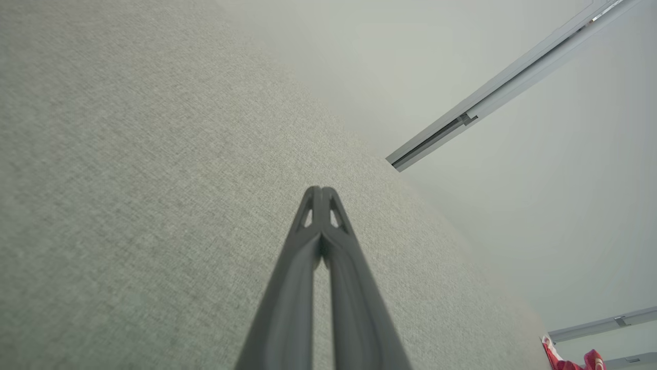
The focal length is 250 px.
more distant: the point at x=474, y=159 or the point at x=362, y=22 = the point at x=474, y=159
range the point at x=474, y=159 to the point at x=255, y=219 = 71.2 centimetres
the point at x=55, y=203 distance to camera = 11.1 centimetres
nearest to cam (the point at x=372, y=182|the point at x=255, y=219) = the point at x=255, y=219
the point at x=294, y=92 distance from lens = 33.6 centimetres
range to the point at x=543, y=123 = 62.5 centimetres
